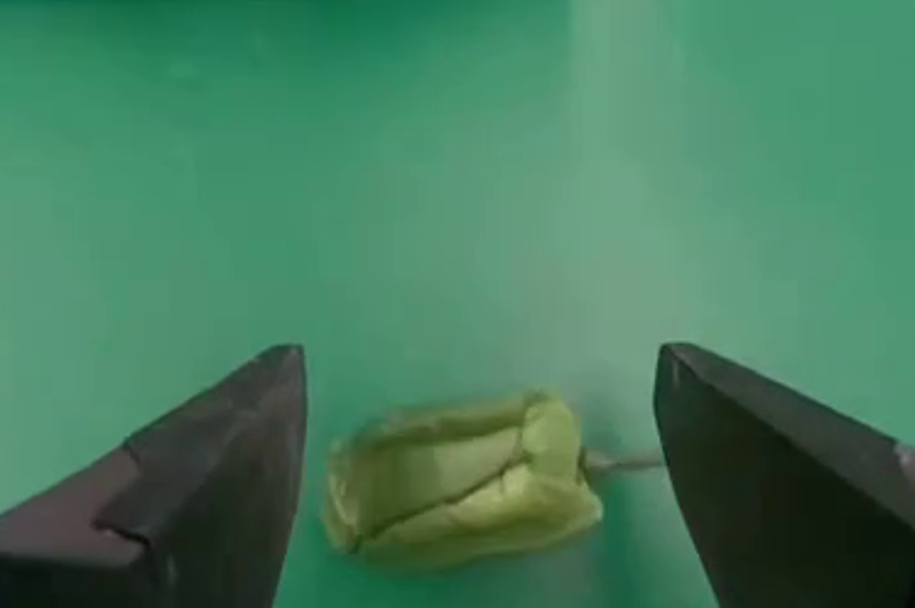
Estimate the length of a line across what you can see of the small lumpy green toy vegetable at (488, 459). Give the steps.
Real size ≈ 2.2 cm
Endpoints: (480, 402), (503, 555)
Size in the image = √((503 - 480)² + (555 - 402)²) = 155 px
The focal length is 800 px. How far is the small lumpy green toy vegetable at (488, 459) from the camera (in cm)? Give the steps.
Distance = focal length · real size / size in the image = 800 · 2.2 / 155 = 11.4 cm
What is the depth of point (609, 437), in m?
0.133
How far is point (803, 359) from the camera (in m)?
0.135
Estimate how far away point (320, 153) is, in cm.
15.4
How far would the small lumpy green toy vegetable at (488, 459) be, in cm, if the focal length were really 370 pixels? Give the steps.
Distance = focal length · real size / size in the image = 370 · 2.2 / 155 = 5.3 cm
